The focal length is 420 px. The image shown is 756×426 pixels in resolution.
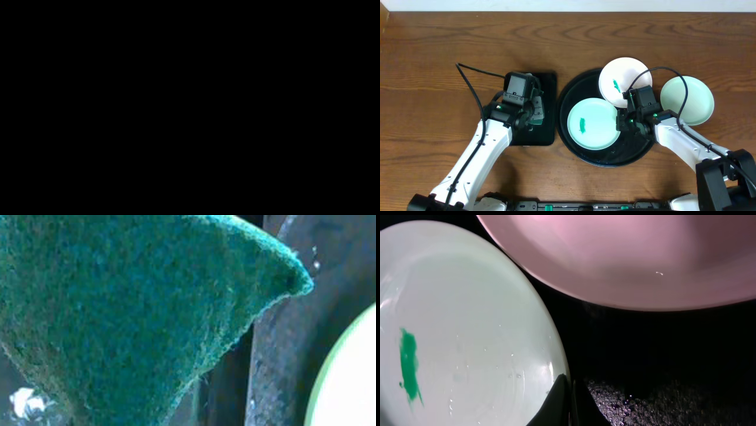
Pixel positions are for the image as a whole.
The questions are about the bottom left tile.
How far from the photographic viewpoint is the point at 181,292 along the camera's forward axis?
0.069 meters

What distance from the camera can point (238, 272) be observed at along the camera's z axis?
73 millimetres

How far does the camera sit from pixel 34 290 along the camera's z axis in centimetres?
6.7

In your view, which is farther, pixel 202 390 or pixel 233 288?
pixel 202 390

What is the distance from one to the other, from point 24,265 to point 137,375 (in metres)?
0.027

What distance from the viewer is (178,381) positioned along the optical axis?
7.4 centimetres

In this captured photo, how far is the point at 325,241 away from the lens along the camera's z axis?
232 millimetres

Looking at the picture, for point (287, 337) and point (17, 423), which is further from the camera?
point (287, 337)

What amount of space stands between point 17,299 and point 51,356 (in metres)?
0.011

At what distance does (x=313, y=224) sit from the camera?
22.9 cm

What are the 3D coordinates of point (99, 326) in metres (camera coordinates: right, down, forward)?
(-0.015, 0.001, 0.068)

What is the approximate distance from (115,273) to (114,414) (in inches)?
0.96

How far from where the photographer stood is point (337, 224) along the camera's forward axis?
9.18 inches

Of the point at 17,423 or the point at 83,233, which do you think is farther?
the point at 17,423

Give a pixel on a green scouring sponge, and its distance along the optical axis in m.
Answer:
[124,303], 0.067 m

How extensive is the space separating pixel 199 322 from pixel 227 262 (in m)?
0.011

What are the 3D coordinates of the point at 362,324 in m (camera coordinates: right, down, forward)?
(0.087, 0.001, 0.233)

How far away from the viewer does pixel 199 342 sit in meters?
0.074
